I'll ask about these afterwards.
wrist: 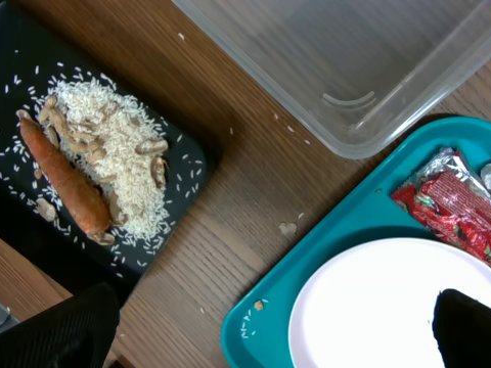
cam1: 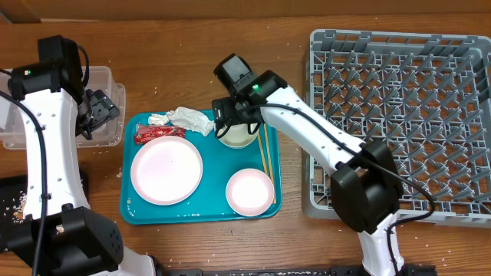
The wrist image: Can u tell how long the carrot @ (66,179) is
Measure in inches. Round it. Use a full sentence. The length of the carrot @ (66,179) is about 6 in.
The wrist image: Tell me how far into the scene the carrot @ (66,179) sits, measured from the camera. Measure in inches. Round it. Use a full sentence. The carrot @ (66,179) has a depth from the camera of 11 in.
